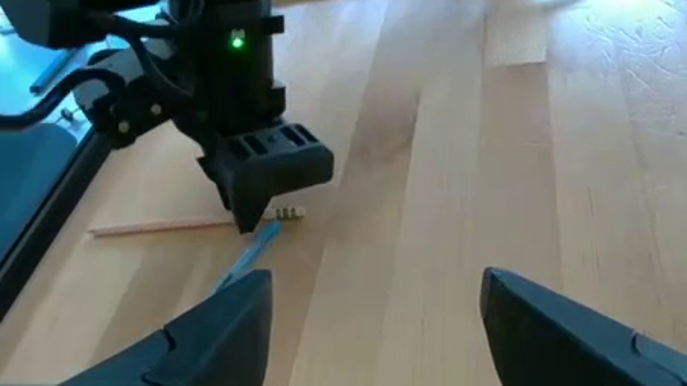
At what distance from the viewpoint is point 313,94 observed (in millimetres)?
442

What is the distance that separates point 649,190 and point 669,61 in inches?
4.91

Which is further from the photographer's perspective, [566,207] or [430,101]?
[430,101]

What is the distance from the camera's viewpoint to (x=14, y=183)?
3.774ft

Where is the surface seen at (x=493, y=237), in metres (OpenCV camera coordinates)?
(0.089, 0.027, 0.300)

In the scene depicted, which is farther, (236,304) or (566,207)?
(566,207)

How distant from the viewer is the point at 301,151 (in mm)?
260

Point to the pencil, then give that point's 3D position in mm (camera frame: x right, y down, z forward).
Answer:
[169,227], at (-135, 26, 374)

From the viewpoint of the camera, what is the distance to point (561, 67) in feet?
1.265

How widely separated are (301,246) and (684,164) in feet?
0.783

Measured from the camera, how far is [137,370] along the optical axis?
0.201 feet

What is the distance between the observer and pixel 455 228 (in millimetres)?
310

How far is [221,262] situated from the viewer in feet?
1.111

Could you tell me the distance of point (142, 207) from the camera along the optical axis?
399 mm

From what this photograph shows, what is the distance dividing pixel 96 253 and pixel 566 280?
0.332m

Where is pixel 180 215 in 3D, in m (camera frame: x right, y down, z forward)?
(-0.129, 0.017, 0.381)

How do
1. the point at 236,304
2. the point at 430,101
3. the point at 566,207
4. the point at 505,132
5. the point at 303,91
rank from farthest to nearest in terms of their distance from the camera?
the point at 303,91
the point at 430,101
the point at 505,132
the point at 566,207
the point at 236,304

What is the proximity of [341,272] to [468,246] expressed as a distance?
0.079 metres
